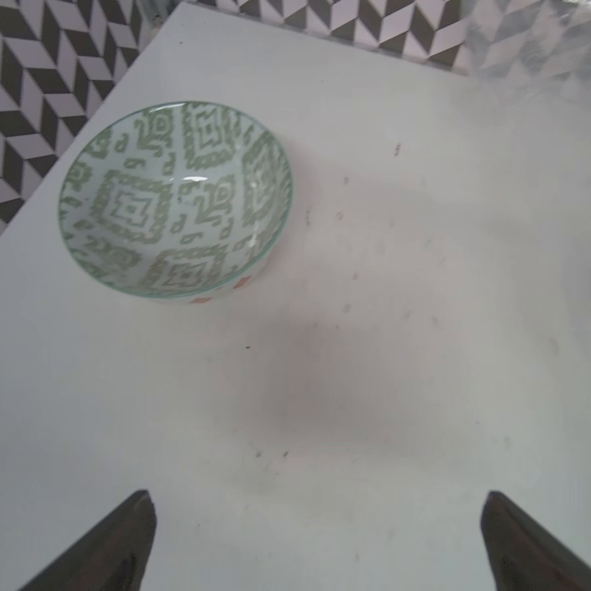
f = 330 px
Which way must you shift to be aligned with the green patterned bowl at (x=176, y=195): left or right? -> Left
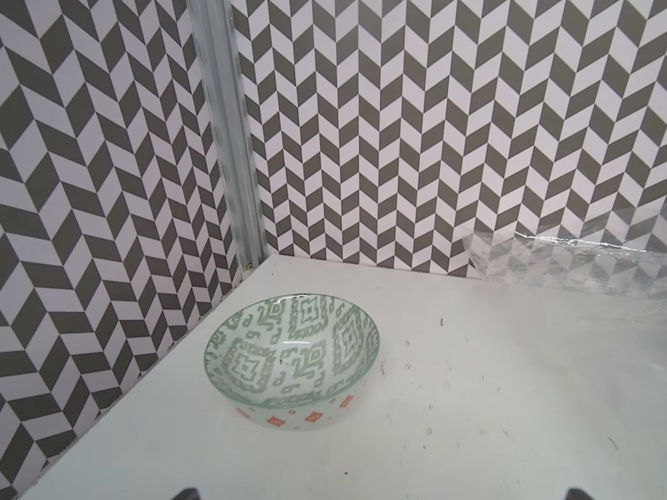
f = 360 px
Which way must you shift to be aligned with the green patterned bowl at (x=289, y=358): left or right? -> Left
